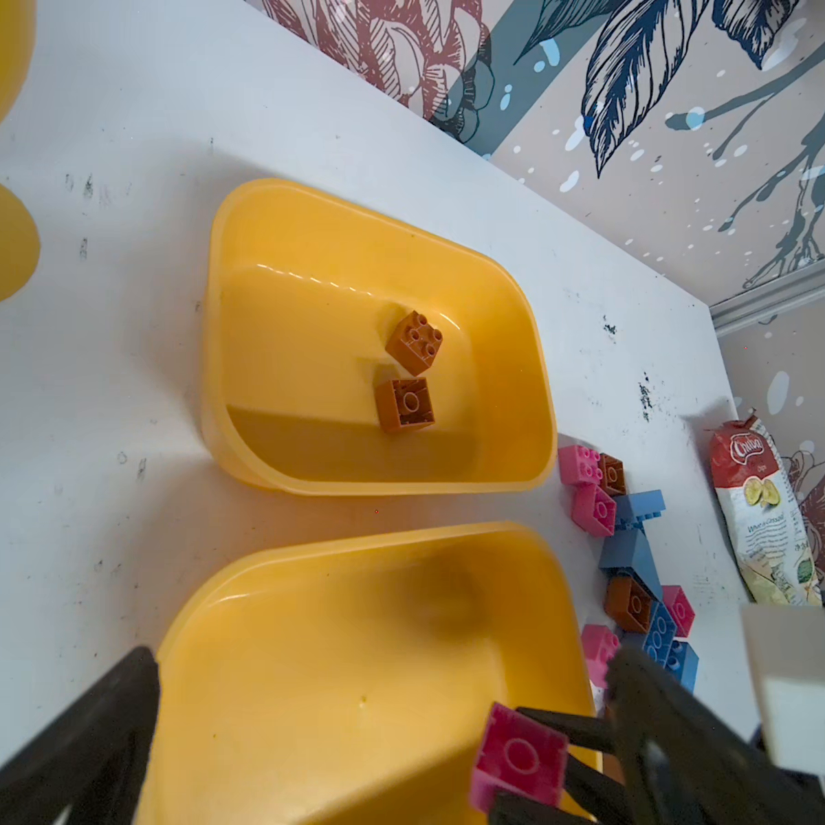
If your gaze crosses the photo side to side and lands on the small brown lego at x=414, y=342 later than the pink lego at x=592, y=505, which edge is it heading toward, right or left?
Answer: Left.
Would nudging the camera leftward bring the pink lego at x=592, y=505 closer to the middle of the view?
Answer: No.
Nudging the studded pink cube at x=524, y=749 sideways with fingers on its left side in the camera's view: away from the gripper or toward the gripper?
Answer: Away from the gripper.
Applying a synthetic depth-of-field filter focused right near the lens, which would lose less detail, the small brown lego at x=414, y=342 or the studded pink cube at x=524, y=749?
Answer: The studded pink cube.
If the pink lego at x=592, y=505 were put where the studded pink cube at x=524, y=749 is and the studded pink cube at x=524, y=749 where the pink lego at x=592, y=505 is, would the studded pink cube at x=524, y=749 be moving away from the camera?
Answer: Yes.
